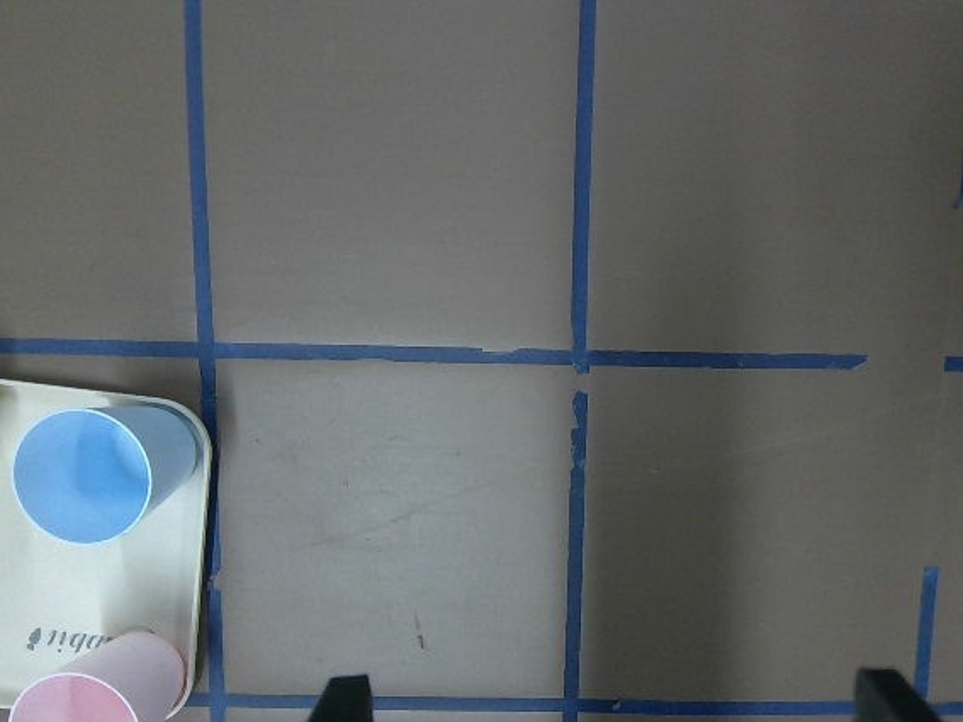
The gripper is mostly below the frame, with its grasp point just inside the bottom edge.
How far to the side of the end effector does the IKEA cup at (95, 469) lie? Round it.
Maybe 30 centimeters left.
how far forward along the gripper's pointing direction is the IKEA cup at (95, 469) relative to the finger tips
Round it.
32 centimeters along the approach axis.
